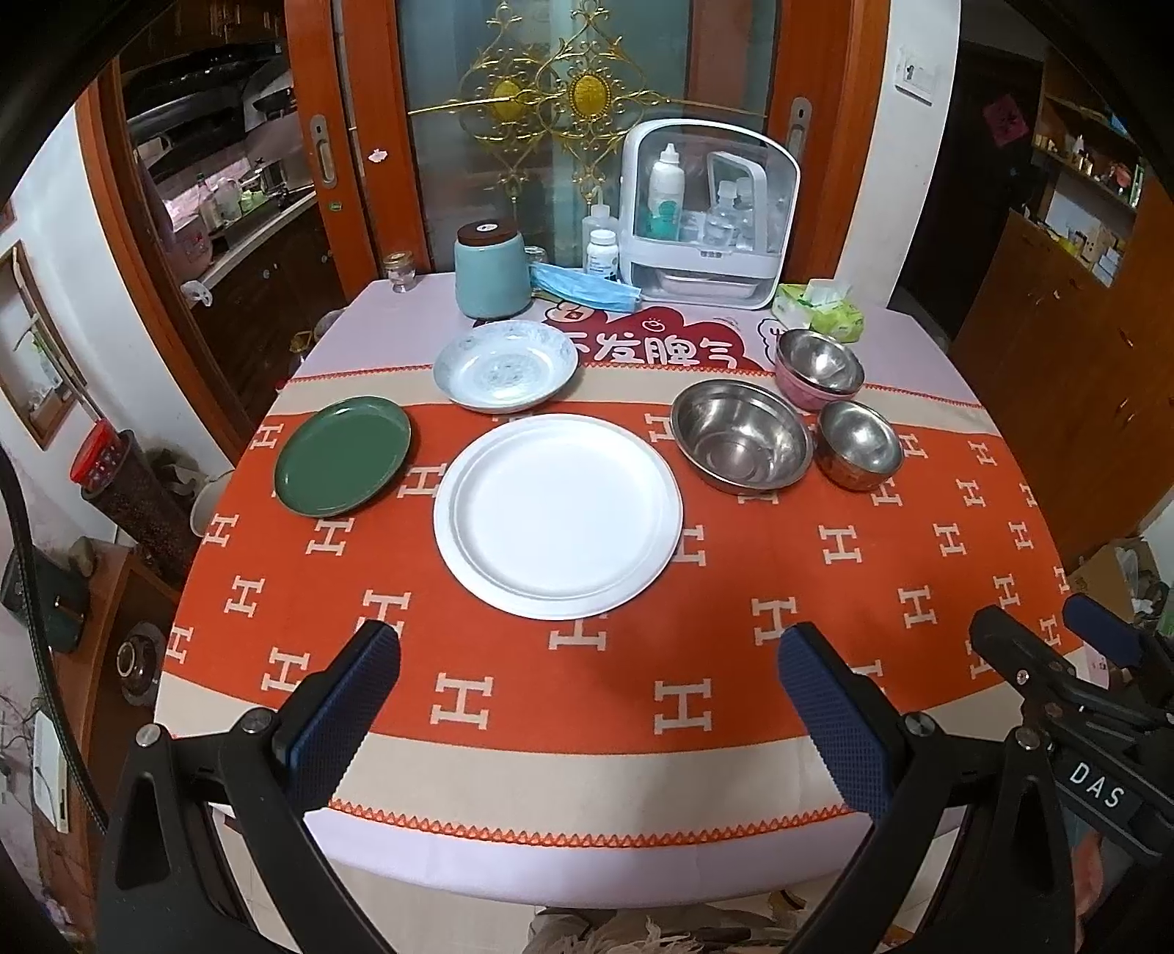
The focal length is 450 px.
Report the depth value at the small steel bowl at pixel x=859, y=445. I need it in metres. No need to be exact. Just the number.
0.45
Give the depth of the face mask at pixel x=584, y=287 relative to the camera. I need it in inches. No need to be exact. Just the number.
25
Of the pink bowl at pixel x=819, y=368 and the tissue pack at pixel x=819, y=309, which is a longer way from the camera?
tissue pack
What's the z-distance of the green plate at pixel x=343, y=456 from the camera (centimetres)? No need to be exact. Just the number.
47
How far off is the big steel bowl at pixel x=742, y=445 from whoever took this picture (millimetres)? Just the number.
483
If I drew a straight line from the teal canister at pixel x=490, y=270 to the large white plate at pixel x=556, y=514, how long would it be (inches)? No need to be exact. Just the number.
15
